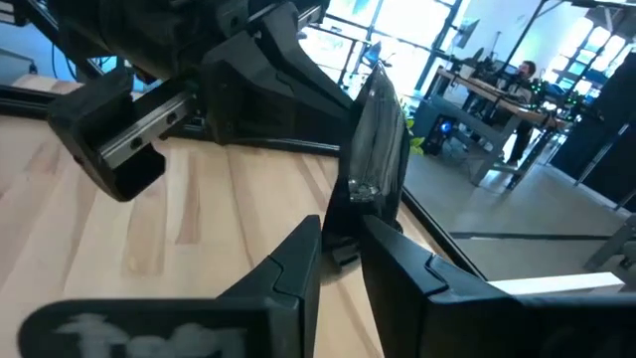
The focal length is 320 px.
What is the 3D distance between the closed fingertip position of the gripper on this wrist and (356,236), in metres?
0.017

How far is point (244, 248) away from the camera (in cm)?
42.8

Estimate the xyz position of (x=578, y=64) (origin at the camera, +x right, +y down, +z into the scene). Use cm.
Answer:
(313.4, -135.1, 382.2)

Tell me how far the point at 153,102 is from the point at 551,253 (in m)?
3.146

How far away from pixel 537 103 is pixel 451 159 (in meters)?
0.997

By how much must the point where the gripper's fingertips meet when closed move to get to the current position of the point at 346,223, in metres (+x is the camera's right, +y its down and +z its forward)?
(0.001, -0.001, 0.016)

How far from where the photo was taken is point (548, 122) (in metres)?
3.249

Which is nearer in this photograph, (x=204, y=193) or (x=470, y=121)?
(x=204, y=193)

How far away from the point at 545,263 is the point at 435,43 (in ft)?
9.799

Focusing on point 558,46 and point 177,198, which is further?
point 558,46

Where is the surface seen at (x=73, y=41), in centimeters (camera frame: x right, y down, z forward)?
(-15.6, -8.7, 20.6)

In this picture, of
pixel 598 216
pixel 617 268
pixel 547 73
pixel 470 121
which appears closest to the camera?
pixel 617 268

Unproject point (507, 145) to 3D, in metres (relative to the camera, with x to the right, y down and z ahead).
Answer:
(2.017, -0.336, 3.396)

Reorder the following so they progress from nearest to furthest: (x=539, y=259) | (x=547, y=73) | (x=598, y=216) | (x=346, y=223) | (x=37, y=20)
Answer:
(x=346, y=223), (x=37, y=20), (x=539, y=259), (x=598, y=216), (x=547, y=73)

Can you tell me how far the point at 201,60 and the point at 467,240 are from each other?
8.239 ft

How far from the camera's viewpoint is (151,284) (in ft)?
1.118

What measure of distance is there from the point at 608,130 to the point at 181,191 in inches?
197.84

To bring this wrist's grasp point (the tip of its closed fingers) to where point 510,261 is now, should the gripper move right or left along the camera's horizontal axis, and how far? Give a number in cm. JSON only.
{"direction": "right", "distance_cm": 136.0}

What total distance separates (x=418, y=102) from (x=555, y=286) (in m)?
3.781

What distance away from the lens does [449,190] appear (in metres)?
2.990

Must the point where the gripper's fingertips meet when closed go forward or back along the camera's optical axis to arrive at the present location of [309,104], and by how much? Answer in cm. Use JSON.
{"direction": "forward", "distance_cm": 4.4}

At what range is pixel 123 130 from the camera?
0.444ft

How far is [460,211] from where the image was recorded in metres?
2.686

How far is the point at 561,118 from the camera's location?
332.0 cm

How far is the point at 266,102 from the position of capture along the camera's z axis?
0.534ft

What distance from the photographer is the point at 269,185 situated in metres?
0.576
